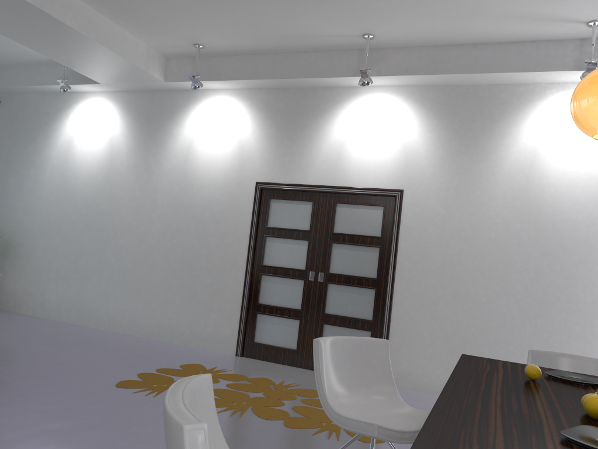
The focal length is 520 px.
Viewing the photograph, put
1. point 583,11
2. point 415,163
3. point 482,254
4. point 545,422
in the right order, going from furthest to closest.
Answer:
point 415,163, point 482,254, point 583,11, point 545,422

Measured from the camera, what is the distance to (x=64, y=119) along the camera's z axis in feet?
24.3

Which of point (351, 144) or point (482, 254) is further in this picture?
point (351, 144)

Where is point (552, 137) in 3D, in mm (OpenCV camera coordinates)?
(2471, -852, 5055)

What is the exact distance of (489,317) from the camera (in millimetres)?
5094

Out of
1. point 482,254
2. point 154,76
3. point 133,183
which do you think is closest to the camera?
point 482,254

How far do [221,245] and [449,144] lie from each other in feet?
9.41

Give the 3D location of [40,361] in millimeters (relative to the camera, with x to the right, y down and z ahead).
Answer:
(-2403, 1265, 4806)

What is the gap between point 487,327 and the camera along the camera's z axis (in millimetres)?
5091

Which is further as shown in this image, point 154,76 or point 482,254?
point 154,76

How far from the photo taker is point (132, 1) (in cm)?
503

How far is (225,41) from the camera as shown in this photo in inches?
226

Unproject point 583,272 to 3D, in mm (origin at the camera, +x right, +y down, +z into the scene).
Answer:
(2655, 450, 4840)

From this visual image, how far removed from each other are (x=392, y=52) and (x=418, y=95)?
53 centimetres

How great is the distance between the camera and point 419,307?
5.35 metres

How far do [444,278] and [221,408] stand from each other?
260cm

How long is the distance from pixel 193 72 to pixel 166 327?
315 cm

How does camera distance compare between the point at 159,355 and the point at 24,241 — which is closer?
the point at 159,355

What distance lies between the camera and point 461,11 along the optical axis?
453 cm

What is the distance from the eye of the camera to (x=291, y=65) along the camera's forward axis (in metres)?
5.84

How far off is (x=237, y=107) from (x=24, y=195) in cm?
358

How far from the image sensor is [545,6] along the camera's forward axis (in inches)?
169

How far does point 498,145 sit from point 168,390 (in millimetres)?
4639
